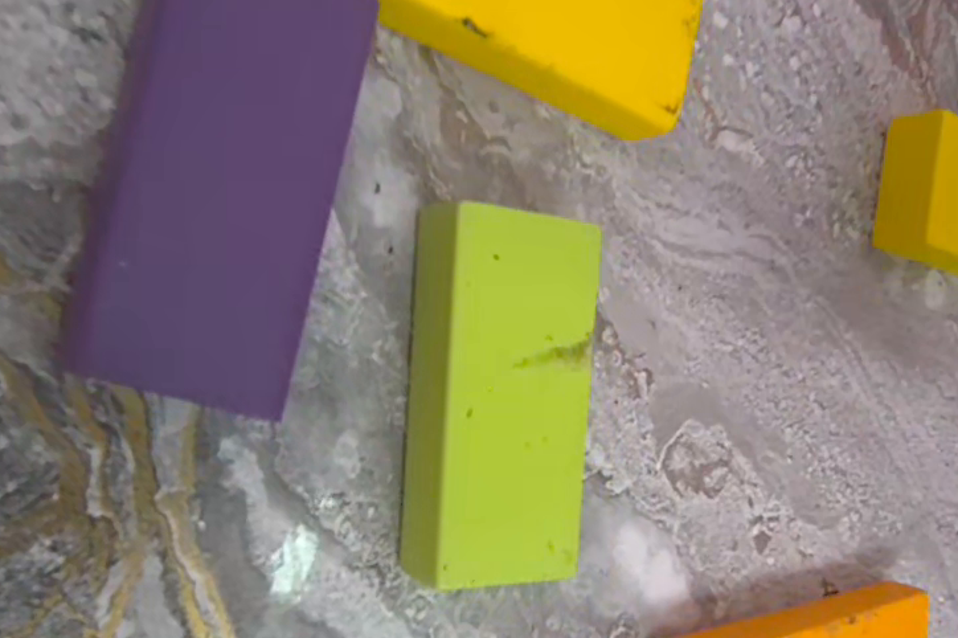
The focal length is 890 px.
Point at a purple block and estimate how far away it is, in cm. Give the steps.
Position in the image: (253, 27)
Edge pixels: (112, 129), (338, 183)
Apparent size = √((338 − 112)² + (183 − 129)²) = 232 px
True size ≈ 3.0 cm
Distance = focal length × true size ÷ apparent size = 890 × 3.0 ÷ 232 = 11.5 cm
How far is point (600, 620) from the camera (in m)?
0.189
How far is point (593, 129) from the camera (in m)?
0.171
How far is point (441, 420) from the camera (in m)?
0.146
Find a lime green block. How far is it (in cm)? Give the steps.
Position in the image: (510, 270)
Edge pixels: (411, 393), (589, 403)
Apparent size = √((589 − 411)² + (403 − 393)²) = 178 px
True size ≈ 3.2 cm
Distance = focal length × true size ÷ apparent size = 890 × 3.2 ÷ 178 = 16.0 cm
